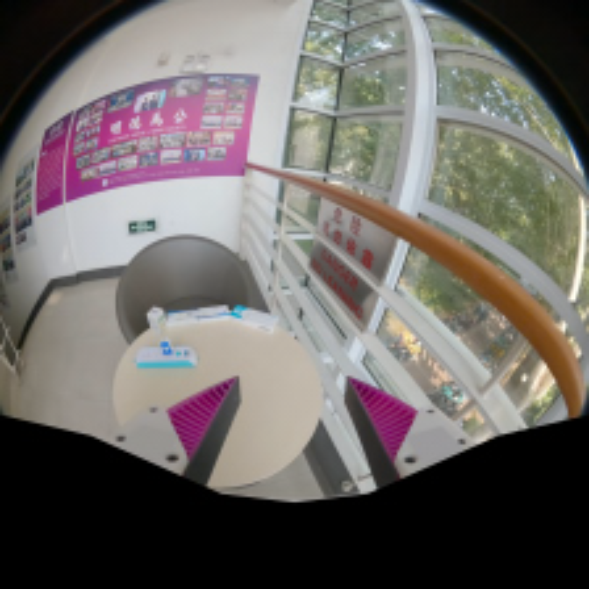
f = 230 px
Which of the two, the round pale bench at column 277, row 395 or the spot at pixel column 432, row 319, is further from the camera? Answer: The spot at pixel column 432, row 319 is the more distant one.
